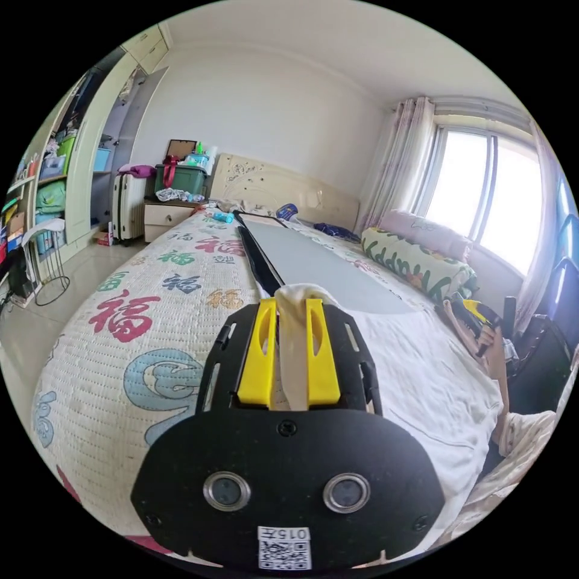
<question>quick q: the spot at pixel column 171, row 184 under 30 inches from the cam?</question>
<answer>no</answer>
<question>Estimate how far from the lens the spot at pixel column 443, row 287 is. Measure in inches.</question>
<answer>I'd say 45.3 inches.</answer>
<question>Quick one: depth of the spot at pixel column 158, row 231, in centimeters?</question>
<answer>About 177.8 centimeters.</answer>
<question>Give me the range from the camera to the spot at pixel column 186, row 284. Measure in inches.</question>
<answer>I'd say 17.3 inches.</answer>
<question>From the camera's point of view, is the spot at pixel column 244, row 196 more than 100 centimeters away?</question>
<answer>yes</answer>
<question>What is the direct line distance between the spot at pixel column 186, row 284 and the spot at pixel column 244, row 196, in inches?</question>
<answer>Close to 108.8 inches.</answer>
